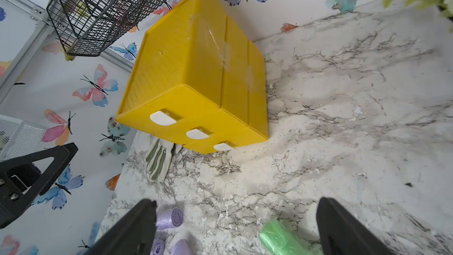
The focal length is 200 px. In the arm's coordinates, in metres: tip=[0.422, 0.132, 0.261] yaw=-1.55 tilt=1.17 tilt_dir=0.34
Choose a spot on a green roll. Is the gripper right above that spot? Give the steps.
Green roll: at (288, 247)
Going straight down, the gripper lands at: (344, 234)
Offset right in the picture ≈ -0.071 m
Offset up in the picture ≈ -0.015 m
Picture right, in the arm's axes = (cos(yaw), sin(yaw)) = (cos(-1.55), sin(-1.55)) = (0.021, -1.000)
Picture up, in the arm's axes = (-sin(yaw), cos(yaw)) = (1.000, 0.021)
Move = offset right × picture right + offset up × picture up = -0.071 × (0.021, -1.000) + (-0.015) × (1.000, 0.021) = (-0.016, 0.071) m
Target = tip + move = (0.422, 0.132) + (-0.016, 0.071) = (0.406, 0.203) m
Distance to move = √((-0.016)² + 0.071²) = 0.073 m
Lined up (within 0.02 m)? 0.073 ≥ 0.02, so no
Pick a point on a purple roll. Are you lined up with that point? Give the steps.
Purple roll: at (168, 219)
Going straight down, the gripper lands at: (344, 234)
Offset right in the picture ≈ -0.342 m
Offset up in the picture ≈ 0.029 m
Picture right, in the arm's axes = (cos(yaw), sin(yaw)) = (cos(-1.55), sin(-1.55)) = (0.021, -1.000)
Picture up, in the arm's axes = (-sin(yaw), cos(yaw)) = (1.000, 0.021)
Move = offset right × picture right + offset up × picture up = -0.342 × (0.021, -1.000) + 0.029 × (1.000, 0.021) = (0.022, 0.343) m
Target = tip + move = (0.422, 0.132) + (0.022, 0.343) = (0.444, 0.475) m
Distance to move = √(0.022² + 0.343²) = 0.344 m
Lined up (within 0.02 m)? 0.344 ≥ 0.02, so no
